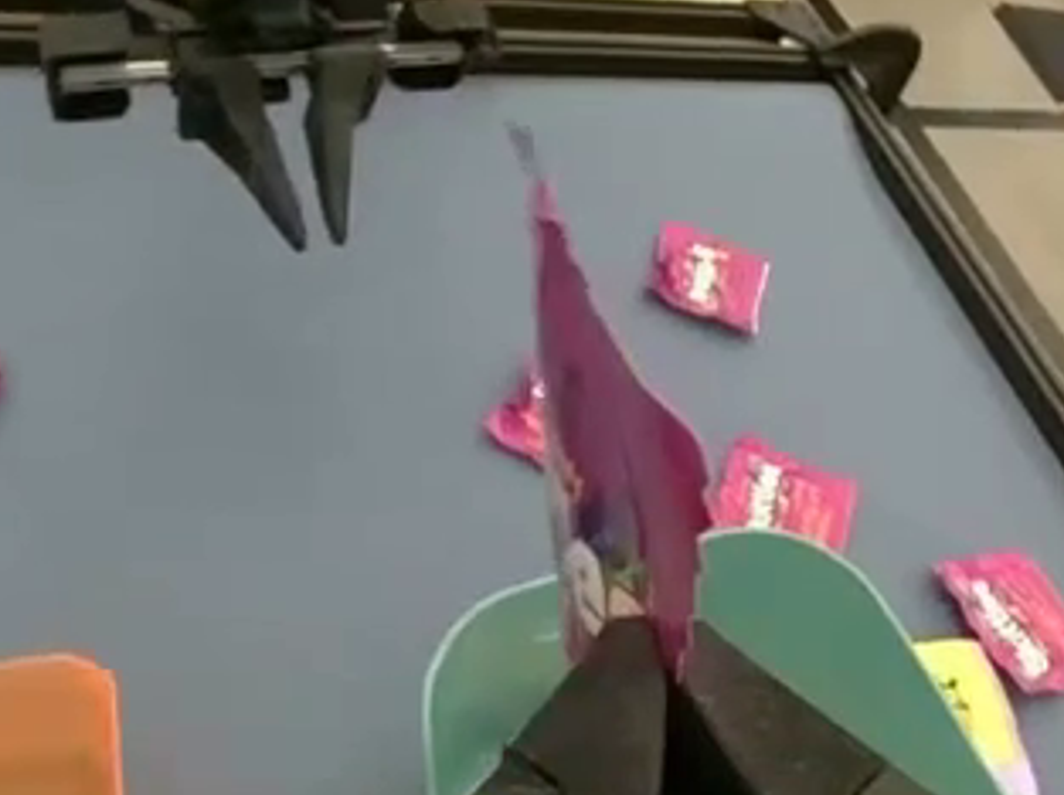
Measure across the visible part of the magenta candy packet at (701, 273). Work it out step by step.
Physical size ~ 7.3 cm
Edges: (654, 258), (764, 295)
Size in pixels = sqrt((764 - 654)**2 + (295 - 258)**2) = 116 px
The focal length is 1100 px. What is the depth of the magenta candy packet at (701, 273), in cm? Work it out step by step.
Distance = focal length * physical size / size in pixels = 1100 * 7.3 / 116 = 69.2 cm
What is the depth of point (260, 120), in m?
0.448
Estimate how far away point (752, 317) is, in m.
0.672
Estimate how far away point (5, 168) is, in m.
0.600
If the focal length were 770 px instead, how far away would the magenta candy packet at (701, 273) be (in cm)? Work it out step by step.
Distance = focal length * physical size / size in pixels = 770 * 7.3 / 116 = 48.5 cm
